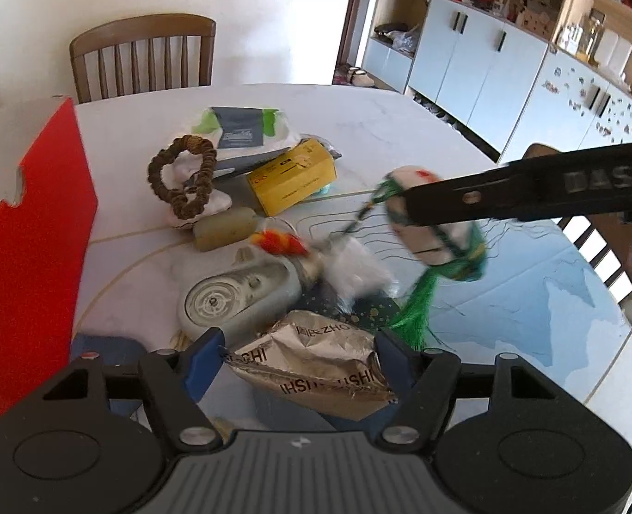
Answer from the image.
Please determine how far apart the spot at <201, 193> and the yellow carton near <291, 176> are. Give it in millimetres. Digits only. 81
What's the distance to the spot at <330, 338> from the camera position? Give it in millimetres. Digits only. 149
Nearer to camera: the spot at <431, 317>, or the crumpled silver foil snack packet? crumpled silver foil snack packet
